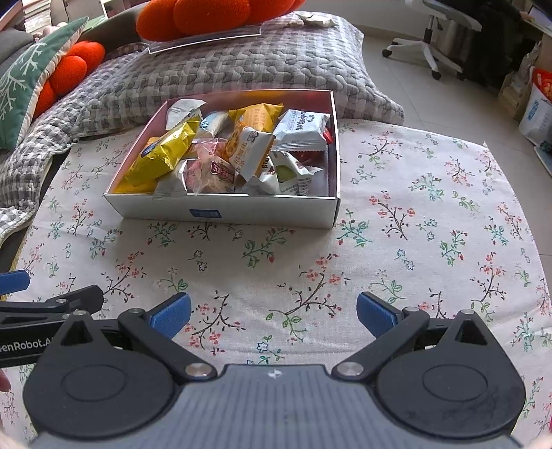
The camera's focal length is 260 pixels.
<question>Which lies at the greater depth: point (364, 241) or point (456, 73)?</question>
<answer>point (456, 73)</answer>
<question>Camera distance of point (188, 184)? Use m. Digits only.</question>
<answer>0.225</answer>
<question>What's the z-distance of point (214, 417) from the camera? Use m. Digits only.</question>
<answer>0.041</answer>
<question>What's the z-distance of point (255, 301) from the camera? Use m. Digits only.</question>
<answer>0.215</answer>
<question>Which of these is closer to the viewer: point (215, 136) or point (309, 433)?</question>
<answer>point (309, 433)</answer>
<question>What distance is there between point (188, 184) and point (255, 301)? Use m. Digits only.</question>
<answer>0.121</answer>
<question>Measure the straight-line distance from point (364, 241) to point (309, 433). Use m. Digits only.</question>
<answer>0.218</answer>
